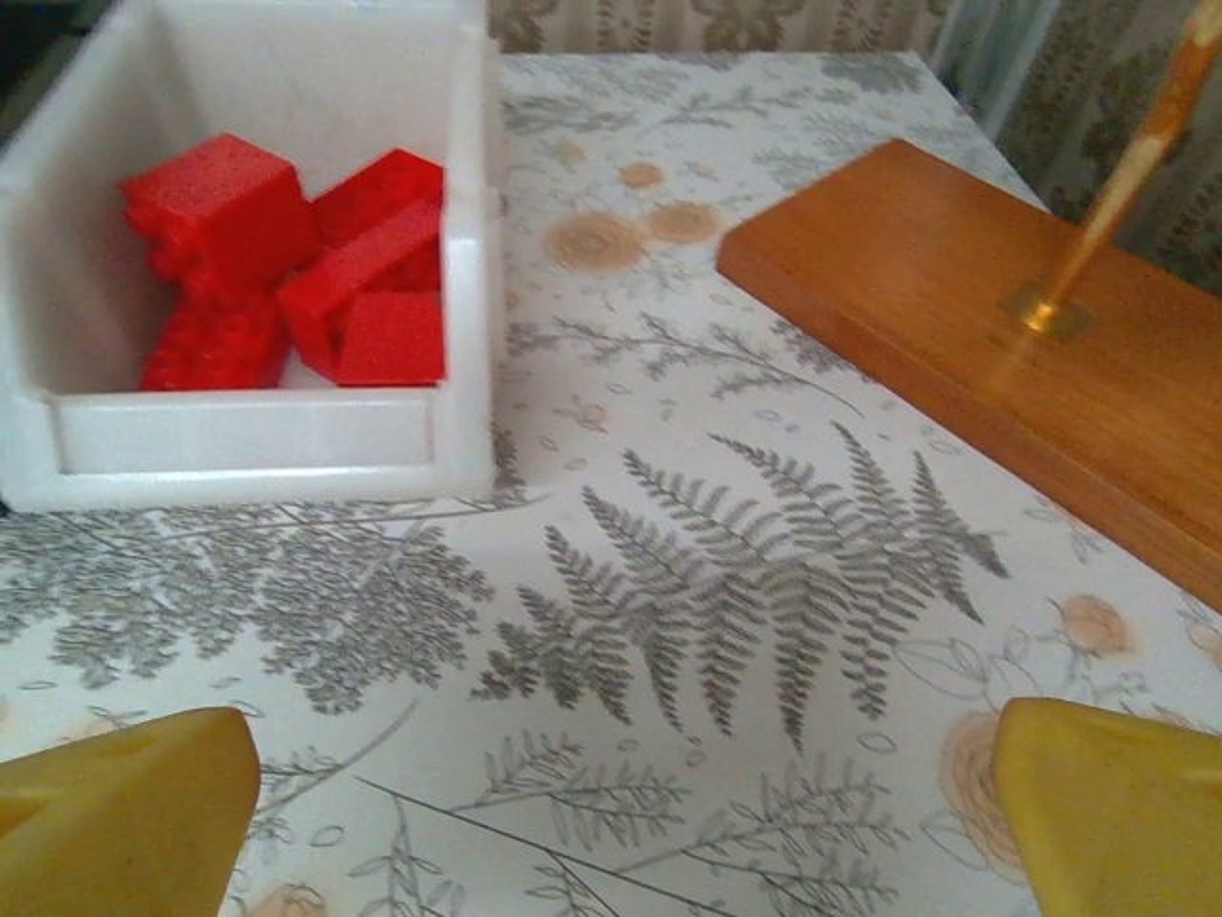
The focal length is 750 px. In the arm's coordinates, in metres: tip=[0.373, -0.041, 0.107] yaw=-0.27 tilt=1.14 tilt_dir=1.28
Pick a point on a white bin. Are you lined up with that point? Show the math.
White bin: pixel (329, 85)
Spot straight below the gripper: (603, 887)
Gap right in the image ≈ -0.102 m
Gap up in the image ≈ 0.248 m
Image right, in the arm's axes = (cos(yaw), sin(yaw)) = (cos(-0.27), sin(-0.27)) = (0.964, -0.267)
Image up, in the arm's axes = (-sin(yaw), cos(yaw)) = (0.267, 0.964)
Move = gap right × image right + gap up × image up = -0.102 × (0.964, -0.267) + 0.248 × (0.267, 0.964) = (-0.032, 0.266) m
Target = tip + move = (0.373, -0.041) + (-0.032, 0.266) = (0.341, 0.225) m
Distance to move = √((-0.032)² + 0.266²) = 0.268 m
Lined up (within 0.02 m)? 0.268 ≥ 0.02, so no
